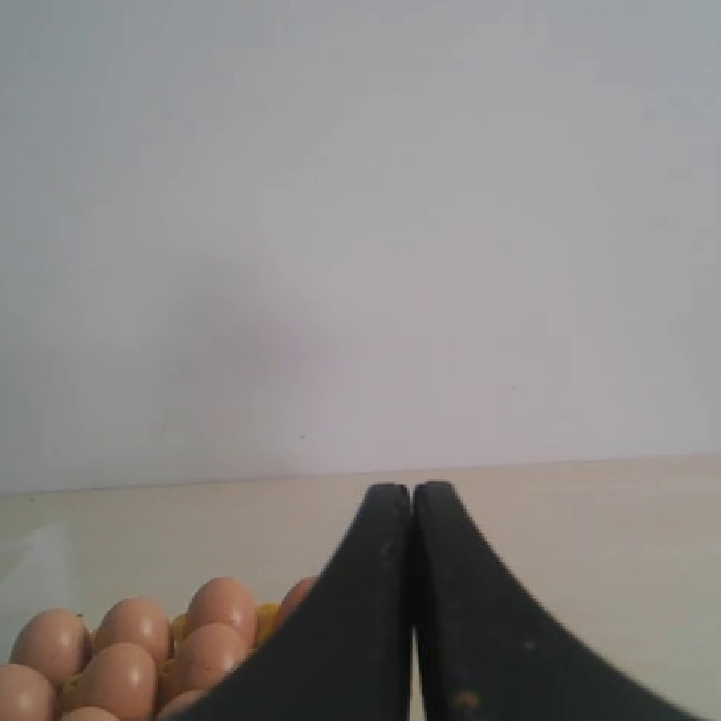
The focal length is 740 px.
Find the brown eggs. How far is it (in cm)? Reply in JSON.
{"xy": [134, 661], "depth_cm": 36.5}
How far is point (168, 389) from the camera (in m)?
0.71
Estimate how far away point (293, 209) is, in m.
0.66
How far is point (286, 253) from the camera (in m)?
0.67
